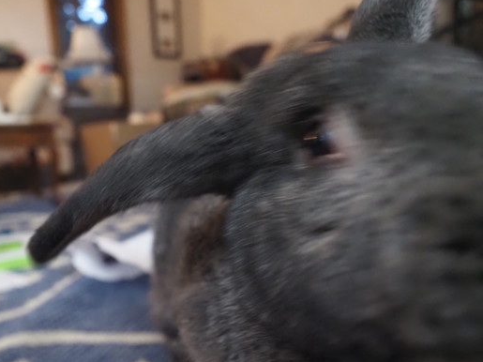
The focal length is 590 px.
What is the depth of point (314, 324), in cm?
92.9
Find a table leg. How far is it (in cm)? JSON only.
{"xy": [54, 173], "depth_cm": 251.6}
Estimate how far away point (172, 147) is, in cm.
99.3
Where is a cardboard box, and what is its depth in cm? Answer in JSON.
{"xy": [108, 140], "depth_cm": 280.8}
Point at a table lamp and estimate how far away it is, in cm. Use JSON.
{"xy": [96, 64], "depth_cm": 369.8}
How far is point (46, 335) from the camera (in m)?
1.342
